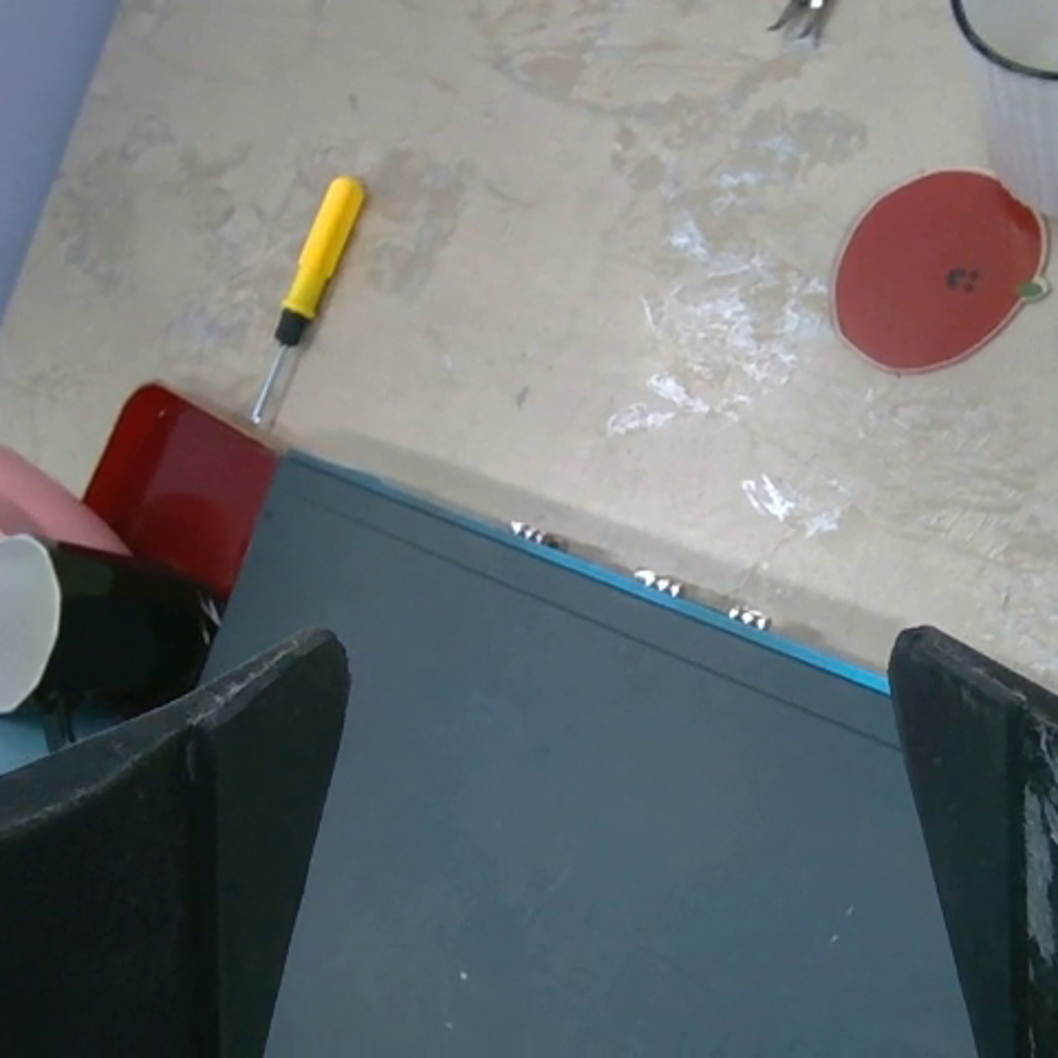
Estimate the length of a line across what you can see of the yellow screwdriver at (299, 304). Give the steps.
Actual size ~ 14.8 cm
Edge pixels: (251, 421), (352, 179)
Apparent size = sqrt((352 - 251)**2 + (421 - 179)**2) = 262 px
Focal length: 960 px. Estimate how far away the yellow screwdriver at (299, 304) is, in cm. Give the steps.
Depth = focal length * actual size / apparent size = 960 * 14.8 / 262 = 54.2 cm
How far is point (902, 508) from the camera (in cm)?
37.6
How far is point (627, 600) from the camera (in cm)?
37.5
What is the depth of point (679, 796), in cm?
35.1
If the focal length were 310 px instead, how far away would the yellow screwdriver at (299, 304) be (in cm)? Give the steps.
Depth = focal length * actual size / apparent size = 310 * 14.8 / 262 = 17.5 cm
